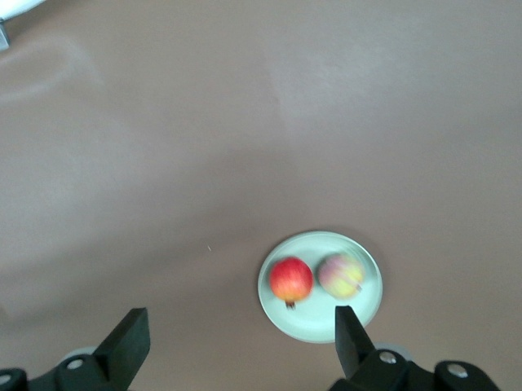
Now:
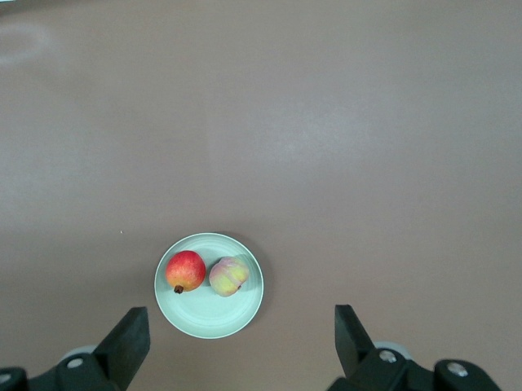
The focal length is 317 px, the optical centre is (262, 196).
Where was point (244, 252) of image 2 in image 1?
[350, 244]
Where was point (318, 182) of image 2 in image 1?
[426, 150]
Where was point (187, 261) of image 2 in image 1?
[292, 272]
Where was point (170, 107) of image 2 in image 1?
[233, 97]
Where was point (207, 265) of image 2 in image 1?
[312, 267]
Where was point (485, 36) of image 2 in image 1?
out of view
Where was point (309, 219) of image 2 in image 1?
[420, 194]
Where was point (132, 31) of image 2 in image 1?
[168, 14]
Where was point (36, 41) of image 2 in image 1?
[65, 55]
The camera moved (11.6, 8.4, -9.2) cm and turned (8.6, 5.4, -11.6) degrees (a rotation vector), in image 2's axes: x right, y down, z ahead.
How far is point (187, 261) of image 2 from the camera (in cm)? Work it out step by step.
Match in image 1: (292, 272)
Lens distortion: small
Without the rotation = (292, 272) rotated by (-8.6, -5.4, 11.6) degrees = (241, 326)
Disparity in y = 326 - 261 = 65 px
Pixels from centre = 326 - 196 = 130 px
Depth = (focal length * move down - pixels from centre * move ahead) / disparity = (317 * 8.4 - 130 * (-9.2)) / 65 = (2662.8 - (-1196)) / 65 = 3858.8 / 65 = 59.4 cm
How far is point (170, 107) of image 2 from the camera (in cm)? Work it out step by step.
Match in image 1: (233, 97)
Lens distortion: small
Without the rotation = (233, 97) rotated by (-8.6, -5.4, 11.6) degrees = (220, 140)
Disparity in x = 220 - 170 = 50 px
Pixels from centre = 220 - 262 = -42 px
Depth = (focal length * move right - pixels from centre * move ahead) / disparity = (317 * 11.6 - (-42) * (-9.2)) / 50 = (3677.2 - 386.4) / 50 = 3290.8 / 50 = 65.8 cm
